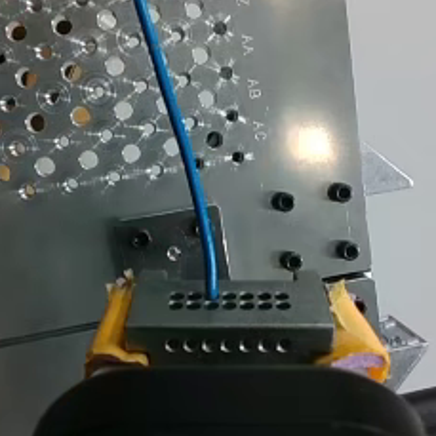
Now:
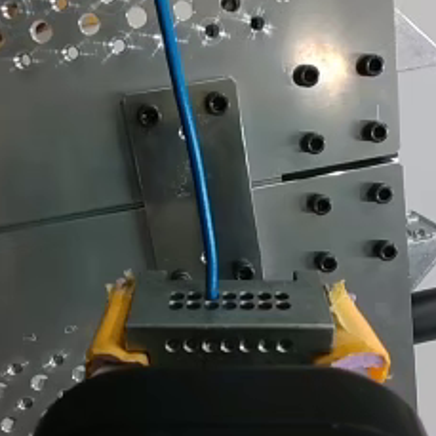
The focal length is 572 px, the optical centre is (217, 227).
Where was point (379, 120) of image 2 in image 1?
[351, 240]
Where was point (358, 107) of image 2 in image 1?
[331, 229]
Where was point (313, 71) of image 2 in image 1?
[289, 198]
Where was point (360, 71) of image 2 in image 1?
[332, 197]
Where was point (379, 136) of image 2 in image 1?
[351, 254]
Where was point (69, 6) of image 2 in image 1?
[71, 144]
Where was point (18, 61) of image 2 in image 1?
[22, 192]
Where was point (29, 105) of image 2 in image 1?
[31, 230]
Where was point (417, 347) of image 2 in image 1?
out of view
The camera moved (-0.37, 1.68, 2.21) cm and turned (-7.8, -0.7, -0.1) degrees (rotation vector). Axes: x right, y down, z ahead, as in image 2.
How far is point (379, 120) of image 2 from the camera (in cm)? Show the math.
Same point in image 1: (351, 240)
Lens distortion: small
With the camera's turn undone = (351, 240) rotated by (7.8, 0.7, 0.1) degrees = (359, 162)
Parallax in y = 162 − 120 = 42 px
Pixels from centre = 162 − 227 = -65 px
Depth = (focal length × move down − pixels from centre × move ahead) ÷ parallax = (572 × 1.68 − (-65) × 2.21) ÷ 42 = (960.96 − (-143.65)) ÷ 42 = 1104.61 ÷ 42 = 26.3 cm
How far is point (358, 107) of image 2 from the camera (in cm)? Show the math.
Same point in image 1: (331, 229)
Lens distortion: small
With the camera's turn undone = (331, 229) rotated by (7.8, 0.7, 0.1) degrees = (339, 151)
Parallax in y = 151 − 107 = 44 px
Pixels from centre = 151 − 227 = -76 px
Depth = (focal length × move down − pixels from centre × move ahead) ÷ parallax = (572 × 1.68 − (-76) × 2.21) ÷ 44 = (960.96 − (-167.96)) ÷ 44 = 1128.92 ÷ 44 = 25.7 cm
